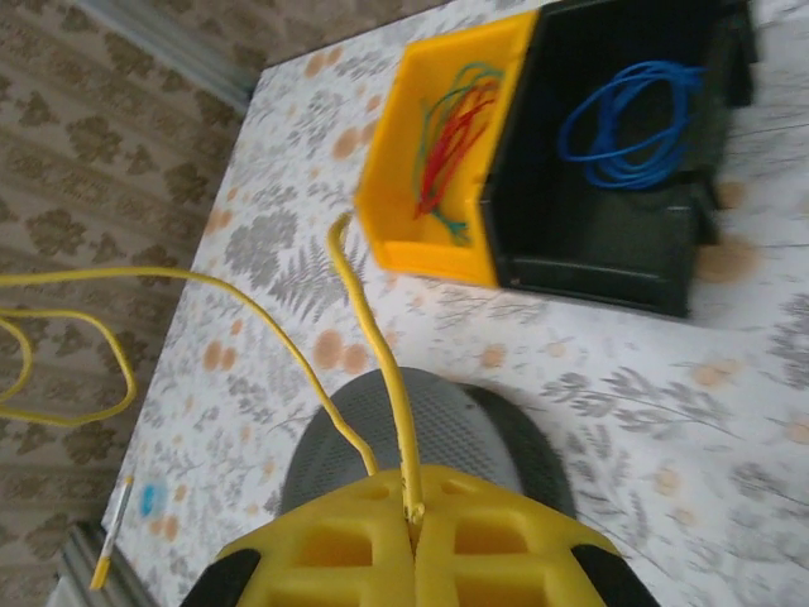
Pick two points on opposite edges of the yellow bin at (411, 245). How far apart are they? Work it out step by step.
True span ≈ 18.1 cm
Opposite edges: (421, 273), (457, 33)
Span in the image = √((457 − 421)² + (273 − 33)²) = 243 px
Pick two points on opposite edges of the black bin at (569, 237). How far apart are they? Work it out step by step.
True span ≈ 12.3 cm
Opposite edges: (509, 115), (716, 166)
Span in the image = √((716 − 509)² + (166 − 115)²) = 213 px
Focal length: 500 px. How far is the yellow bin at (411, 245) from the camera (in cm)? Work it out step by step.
Depth = focal length × true span ÷ span in the image = 500 × 18.1 ÷ 243 = 37.2 cm
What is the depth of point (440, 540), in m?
0.065
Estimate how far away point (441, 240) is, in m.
0.418
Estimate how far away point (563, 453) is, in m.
0.307
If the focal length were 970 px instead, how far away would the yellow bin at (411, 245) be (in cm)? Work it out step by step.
Depth = focal length × true span ÷ span in the image = 970 × 18.1 ÷ 243 = 72.3 cm
